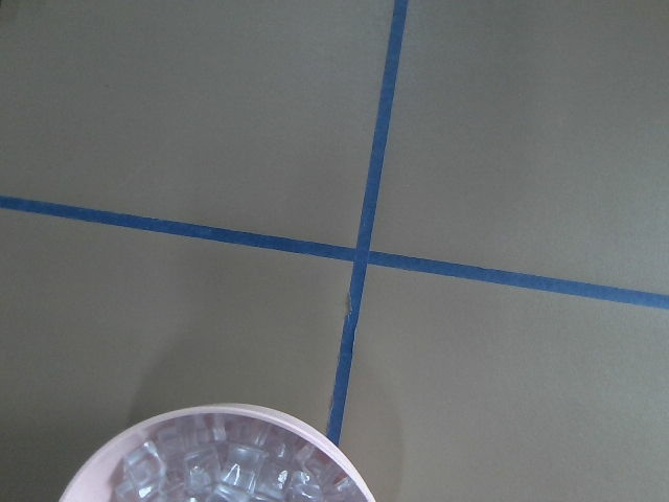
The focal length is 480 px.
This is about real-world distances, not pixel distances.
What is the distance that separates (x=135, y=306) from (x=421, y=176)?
9.47 inches

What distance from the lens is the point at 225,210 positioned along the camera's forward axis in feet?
1.22

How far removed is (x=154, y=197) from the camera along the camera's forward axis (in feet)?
1.23

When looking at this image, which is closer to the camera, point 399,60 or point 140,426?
point 140,426

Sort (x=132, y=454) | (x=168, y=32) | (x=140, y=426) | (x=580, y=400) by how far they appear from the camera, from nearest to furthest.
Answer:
(x=140, y=426), (x=132, y=454), (x=580, y=400), (x=168, y=32)

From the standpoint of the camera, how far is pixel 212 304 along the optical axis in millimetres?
368

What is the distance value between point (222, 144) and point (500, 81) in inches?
8.53

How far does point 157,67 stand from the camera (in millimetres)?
380

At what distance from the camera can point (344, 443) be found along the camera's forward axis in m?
0.36

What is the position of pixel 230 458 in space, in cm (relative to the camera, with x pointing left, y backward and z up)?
(6.6, -30.2, -13.1)

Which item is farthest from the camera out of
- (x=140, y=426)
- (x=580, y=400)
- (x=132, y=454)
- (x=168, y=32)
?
(x=168, y=32)

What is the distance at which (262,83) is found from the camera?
0.37m

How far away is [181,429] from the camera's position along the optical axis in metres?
0.31

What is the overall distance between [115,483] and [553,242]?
344 millimetres

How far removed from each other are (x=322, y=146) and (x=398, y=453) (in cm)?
23.5

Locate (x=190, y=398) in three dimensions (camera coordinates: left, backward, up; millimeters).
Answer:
(110, -365, -113)

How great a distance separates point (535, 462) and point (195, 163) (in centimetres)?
33.7

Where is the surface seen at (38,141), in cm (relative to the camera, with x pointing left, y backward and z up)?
(23.7, -38.3, 8.6)

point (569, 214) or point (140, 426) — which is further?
point (569, 214)

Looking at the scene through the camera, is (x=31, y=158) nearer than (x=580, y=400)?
No

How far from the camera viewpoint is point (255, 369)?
36.4cm

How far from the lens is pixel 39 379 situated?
0.37 m

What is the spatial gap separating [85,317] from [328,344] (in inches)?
7.48
